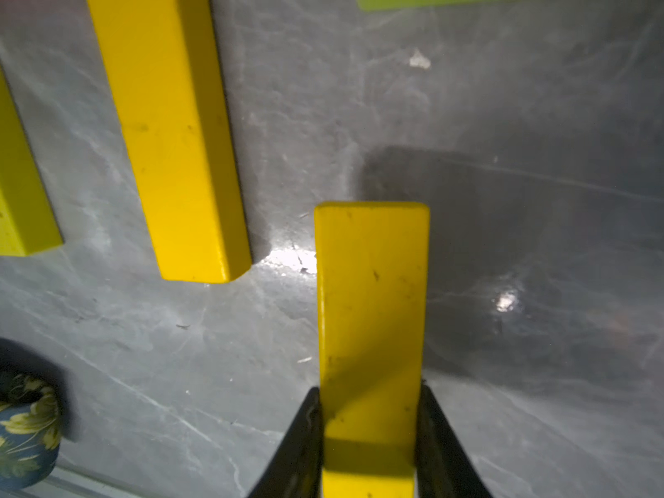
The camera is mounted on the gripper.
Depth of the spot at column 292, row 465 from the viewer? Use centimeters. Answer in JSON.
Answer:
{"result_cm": 6.9}
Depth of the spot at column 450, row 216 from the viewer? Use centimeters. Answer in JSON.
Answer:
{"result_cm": 8.6}
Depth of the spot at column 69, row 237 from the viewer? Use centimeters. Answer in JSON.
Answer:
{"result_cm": 14.0}
